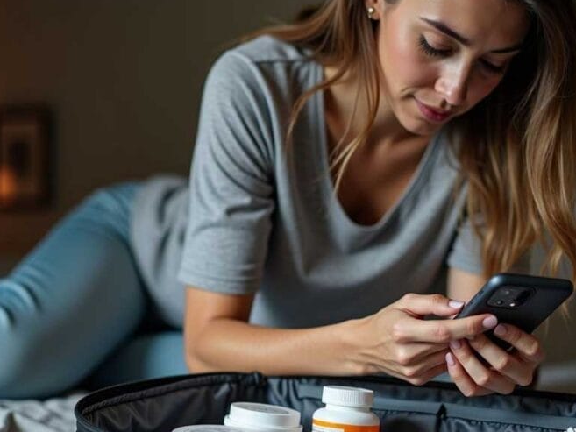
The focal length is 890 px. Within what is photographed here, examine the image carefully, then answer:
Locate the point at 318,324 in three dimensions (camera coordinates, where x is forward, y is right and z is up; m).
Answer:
(1.35, 0.05, -0.16)

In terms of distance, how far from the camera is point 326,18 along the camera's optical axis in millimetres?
1248

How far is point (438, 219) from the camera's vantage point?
1.33 metres

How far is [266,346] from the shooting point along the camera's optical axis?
108 cm

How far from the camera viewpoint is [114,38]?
115 inches

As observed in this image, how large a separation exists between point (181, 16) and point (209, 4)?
108mm

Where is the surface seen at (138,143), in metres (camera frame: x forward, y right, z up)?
(2.90, -0.49, 0.24)

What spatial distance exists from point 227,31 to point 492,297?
2.07 m

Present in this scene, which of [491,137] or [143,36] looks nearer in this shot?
[491,137]

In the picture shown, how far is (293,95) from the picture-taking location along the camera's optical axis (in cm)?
126

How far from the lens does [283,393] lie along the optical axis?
1013 mm

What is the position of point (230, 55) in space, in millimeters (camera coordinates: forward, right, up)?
(1262, -82, 226)

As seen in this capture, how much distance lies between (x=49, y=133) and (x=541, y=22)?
7.56ft

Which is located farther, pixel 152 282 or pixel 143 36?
pixel 143 36

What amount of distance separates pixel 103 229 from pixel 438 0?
807 mm

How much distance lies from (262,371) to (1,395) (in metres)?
0.49

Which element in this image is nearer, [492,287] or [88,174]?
[492,287]

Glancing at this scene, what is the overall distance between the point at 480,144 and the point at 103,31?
1.93 m

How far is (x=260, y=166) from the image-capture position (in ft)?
4.04

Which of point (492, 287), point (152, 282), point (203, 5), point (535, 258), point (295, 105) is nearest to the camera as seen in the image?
point (492, 287)

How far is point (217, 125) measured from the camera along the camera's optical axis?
1.22 meters

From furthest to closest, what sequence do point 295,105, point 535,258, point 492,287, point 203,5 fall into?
1. point 203,5
2. point 535,258
3. point 295,105
4. point 492,287

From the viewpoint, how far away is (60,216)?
3.07m
